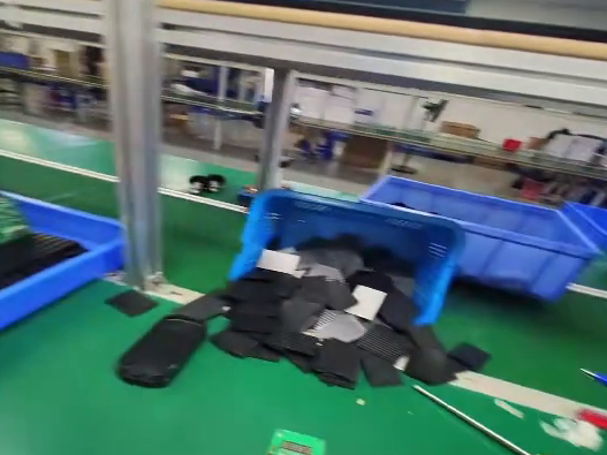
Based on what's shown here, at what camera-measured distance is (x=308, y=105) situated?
391.9 centimetres

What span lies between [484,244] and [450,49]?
0.53 metres

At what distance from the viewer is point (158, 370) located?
1.395 ft

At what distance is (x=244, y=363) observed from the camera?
476 mm

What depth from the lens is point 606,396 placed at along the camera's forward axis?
26.74 inches

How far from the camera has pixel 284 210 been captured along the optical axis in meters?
0.71

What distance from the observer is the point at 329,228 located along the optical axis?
695 mm

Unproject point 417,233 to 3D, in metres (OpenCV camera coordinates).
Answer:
(0.198, 0.014, 0.629)

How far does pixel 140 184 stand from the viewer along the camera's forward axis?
1.614 ft

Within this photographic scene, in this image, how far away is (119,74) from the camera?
0.41m

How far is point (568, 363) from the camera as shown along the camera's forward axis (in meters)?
0.71

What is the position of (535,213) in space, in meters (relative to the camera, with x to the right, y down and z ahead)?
(0.606, -0.048, 0.943)

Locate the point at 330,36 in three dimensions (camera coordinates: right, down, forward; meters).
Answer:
(0.026, -0.238, 0.348)
